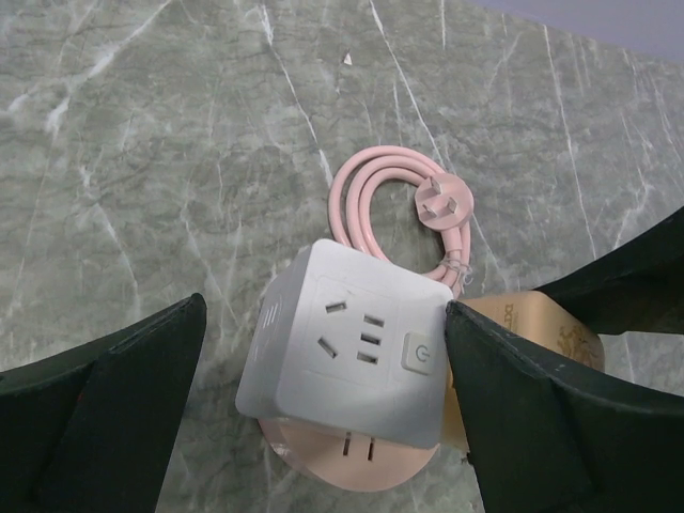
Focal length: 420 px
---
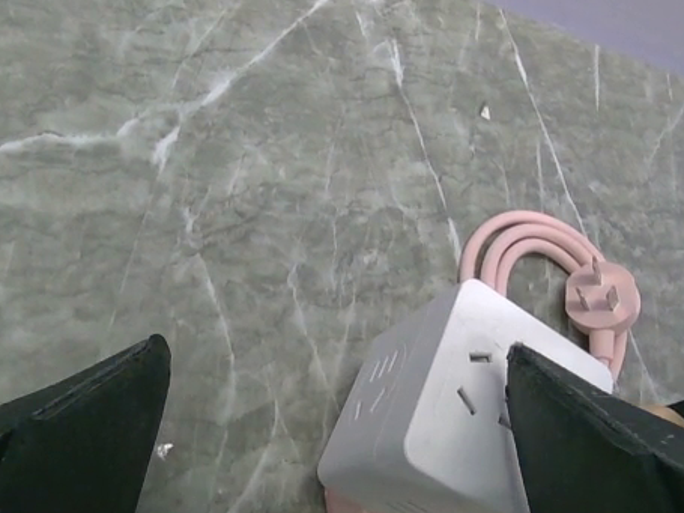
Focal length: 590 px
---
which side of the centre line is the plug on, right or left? Right
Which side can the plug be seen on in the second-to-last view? Right
